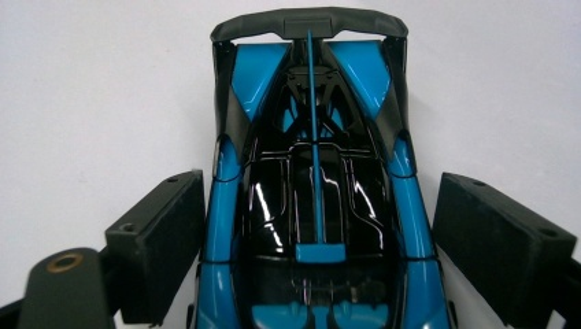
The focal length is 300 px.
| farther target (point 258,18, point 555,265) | Point 258,18 |
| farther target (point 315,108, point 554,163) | Point 554,163 |
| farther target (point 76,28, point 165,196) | Point 76,28 |
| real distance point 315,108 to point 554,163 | 10.3 centimeters |
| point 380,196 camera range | 7.6 centimeters |
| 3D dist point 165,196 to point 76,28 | 14.1 centimeters |
